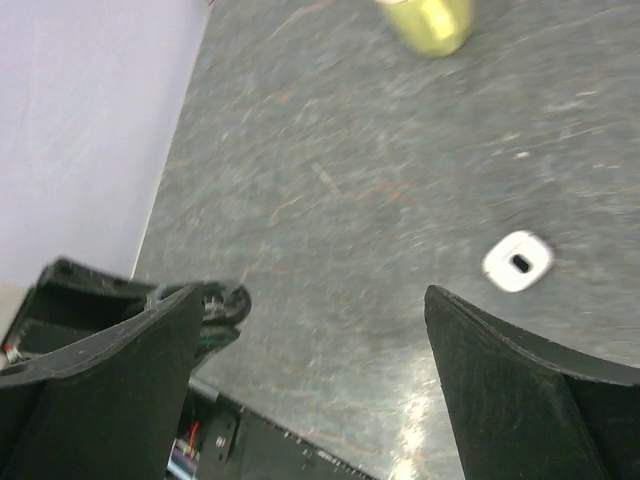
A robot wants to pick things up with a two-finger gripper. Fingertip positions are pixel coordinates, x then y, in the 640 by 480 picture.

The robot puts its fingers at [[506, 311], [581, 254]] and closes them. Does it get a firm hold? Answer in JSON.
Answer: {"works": false, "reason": "slips"}

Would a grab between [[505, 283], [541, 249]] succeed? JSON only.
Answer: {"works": false, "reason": "too_narrow"}

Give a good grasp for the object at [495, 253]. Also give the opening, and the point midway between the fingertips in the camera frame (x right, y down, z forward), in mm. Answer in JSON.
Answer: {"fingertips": [[489, 291], [549, 234]], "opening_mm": 73, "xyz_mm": [186, 21, 360]}

